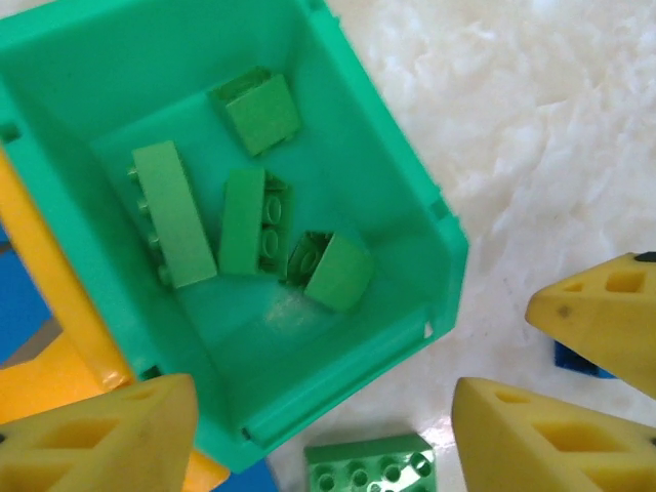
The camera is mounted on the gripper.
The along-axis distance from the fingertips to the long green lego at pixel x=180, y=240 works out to 3.4 inches.
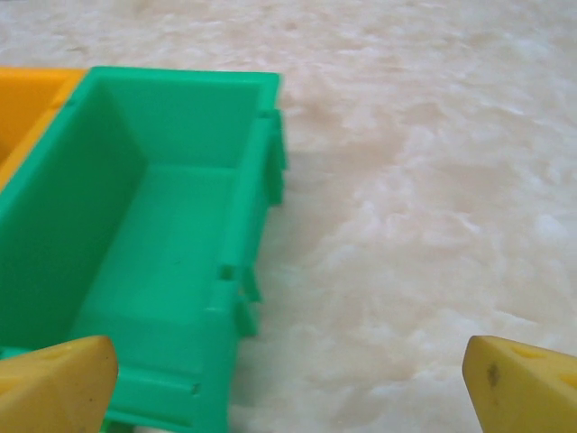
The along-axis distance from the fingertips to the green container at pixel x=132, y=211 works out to 6.2 inches.
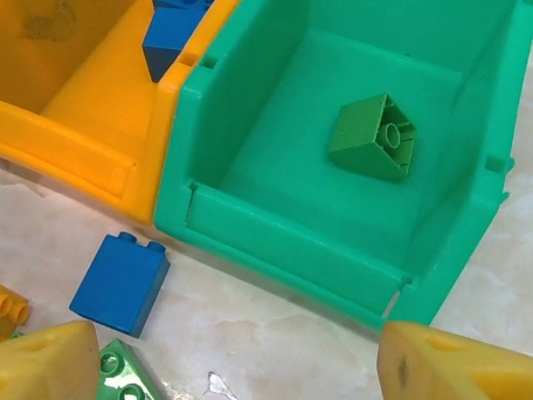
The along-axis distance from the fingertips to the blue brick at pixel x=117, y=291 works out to 3.7 inches.
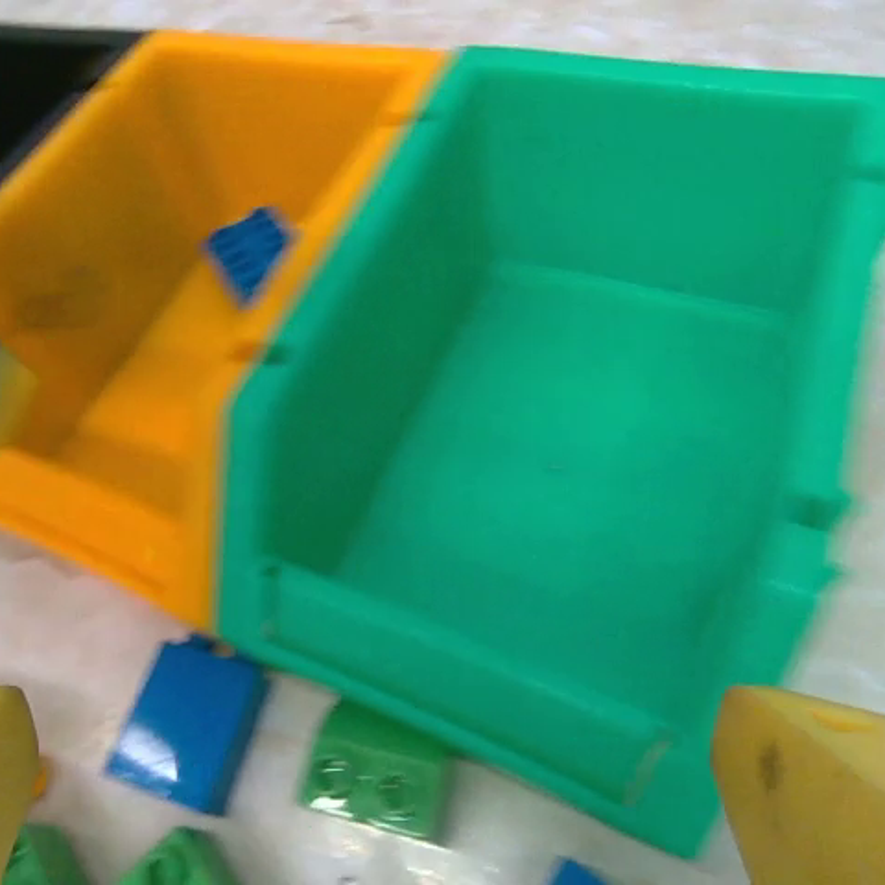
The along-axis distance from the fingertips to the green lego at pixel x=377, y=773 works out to 1.9 inches.
